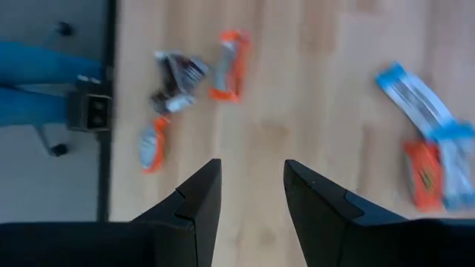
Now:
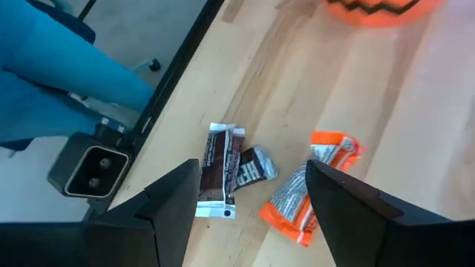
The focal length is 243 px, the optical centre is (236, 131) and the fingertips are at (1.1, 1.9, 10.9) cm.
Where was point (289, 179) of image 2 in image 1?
[217, 69]
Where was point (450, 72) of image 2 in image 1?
out of view
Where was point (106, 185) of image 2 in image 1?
[104, 120]
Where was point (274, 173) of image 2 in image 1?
[208, 69]
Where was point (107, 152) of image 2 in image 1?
[96, 98]
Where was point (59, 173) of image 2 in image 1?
[74, 117]
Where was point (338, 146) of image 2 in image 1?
[238, 39]
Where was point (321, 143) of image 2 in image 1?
[227, 40]
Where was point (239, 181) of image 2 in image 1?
[190, 83]
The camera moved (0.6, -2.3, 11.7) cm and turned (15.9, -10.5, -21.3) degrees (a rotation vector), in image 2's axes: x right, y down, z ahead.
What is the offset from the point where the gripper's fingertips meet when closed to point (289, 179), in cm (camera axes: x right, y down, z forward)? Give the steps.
Match in image 1: (217, 69)
Lens distortion: small
With the camera's turn undone = (217, 69) rotated by (-15.9, 10.5, 21.3) degrees = (272, 142)
Shift in y = 142 - 179 = -37 px
Pixels from centre = 142 - 131 = 11 px
Depth = (focal length · move down - pixels from centre · move ahead) / shift = (243 · (-2.3) - 11 · 11.7) / (-37) = (-558.9 - 128.7) / (-37) = -687.6 / (-37) = 18.6 cm
Right of the camera = (x - centre x) · depth / focal length = (289 - 236) · 18.6 / 243 = 4.1 cm
Down from the camera = (y - centre y) · depth / focal length = (179 - 131) · 18.6 / 243 = 3.7 cm
From the fingertips = (right, down, depth) - fingertips = (4.1, 3.7, 18.6) - (1.1, 1.9, 10.9) = (3.0, 1.8, 7.7) cm
Between the fingers? no
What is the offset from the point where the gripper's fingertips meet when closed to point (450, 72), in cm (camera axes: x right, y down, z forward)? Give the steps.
Match in image 1: out of view, so can't triangulate
Estimated depth ≈ 17.7 cm
Right of the camera ≈ 15.9 cm
Down from the camera ≈ -4.4 cm
From the fingertips = (right, down, depth) - fingertips = (15.9, -4.4, 17.7) - (1.1, 1.9, 10.9) = (14.8, -6.3, 6.8) cm
Between the fingers? no
